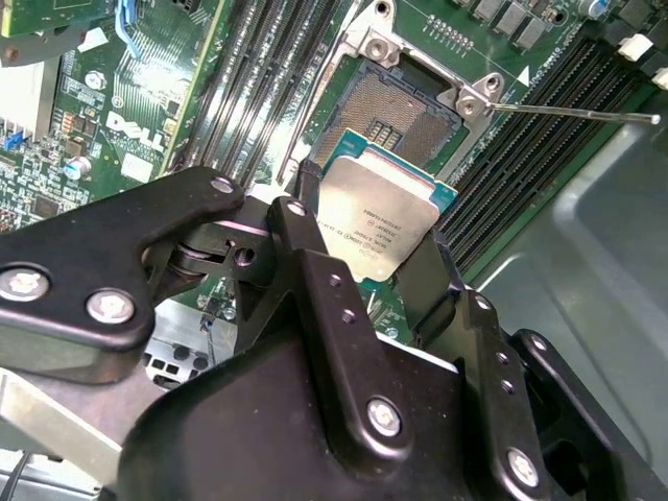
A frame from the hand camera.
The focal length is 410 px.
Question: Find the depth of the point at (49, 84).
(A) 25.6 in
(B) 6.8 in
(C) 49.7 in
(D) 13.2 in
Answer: (B)

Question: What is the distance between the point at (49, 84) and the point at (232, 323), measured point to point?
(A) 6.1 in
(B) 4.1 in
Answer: (A)

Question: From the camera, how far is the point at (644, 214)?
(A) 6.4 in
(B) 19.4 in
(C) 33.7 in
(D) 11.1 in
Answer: (A)

